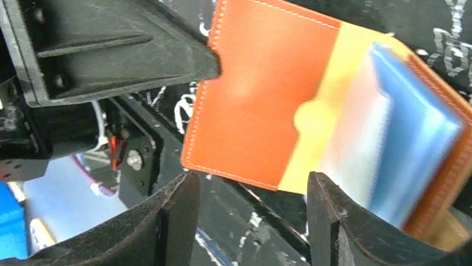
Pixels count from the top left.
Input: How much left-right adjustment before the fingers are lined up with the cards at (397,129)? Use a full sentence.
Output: The left-right offset of the cards at (397,129) with respect to the end effector is 2.3 inches to the right.
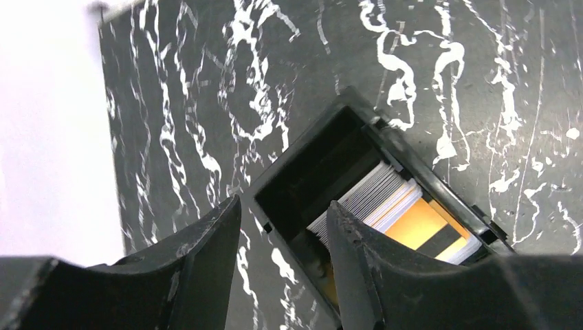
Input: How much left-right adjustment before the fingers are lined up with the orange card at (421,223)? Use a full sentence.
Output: The left-right offset of the orange card at (421,223) with respect to the end effector is 3.6 inches to the right.
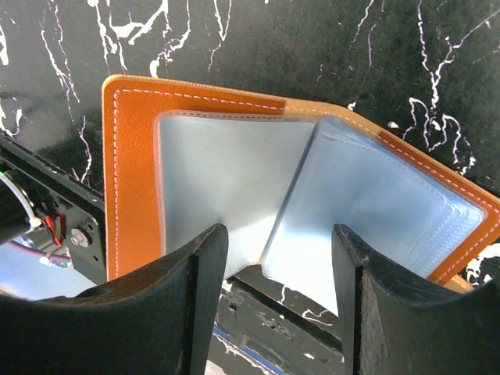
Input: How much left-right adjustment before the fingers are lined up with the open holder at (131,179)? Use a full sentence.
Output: The left-right offset of the open holder at (131,179) with respect to the end effector is 2.0 inches to the left.
